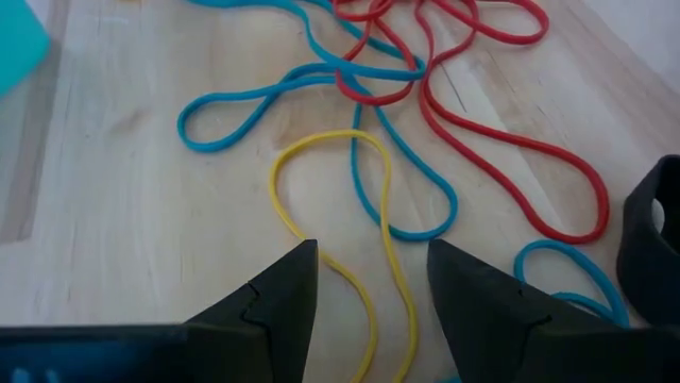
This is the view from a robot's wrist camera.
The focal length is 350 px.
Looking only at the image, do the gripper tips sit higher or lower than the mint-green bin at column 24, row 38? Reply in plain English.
The gripper tips are lower in the image.
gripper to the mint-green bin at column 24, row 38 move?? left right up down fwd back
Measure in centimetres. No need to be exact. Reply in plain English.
Head 15 centimetres to the left, 7 centimetres up and 6 centimetres forward.
